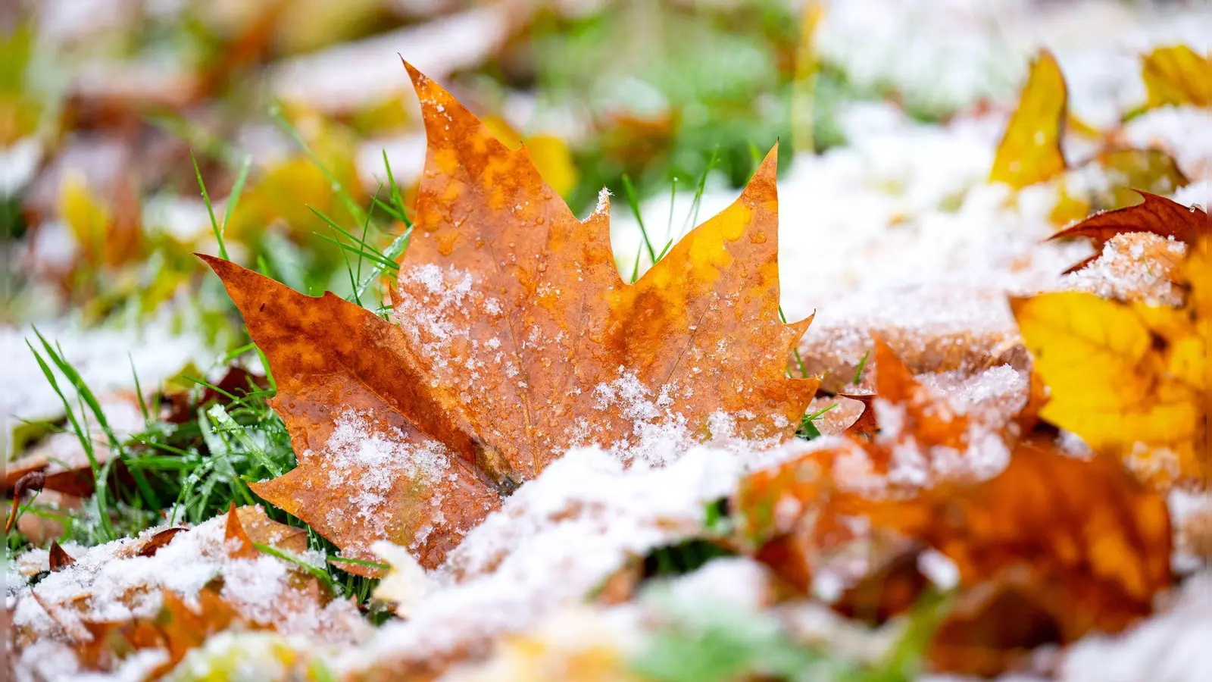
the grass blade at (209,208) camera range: 9.8 in
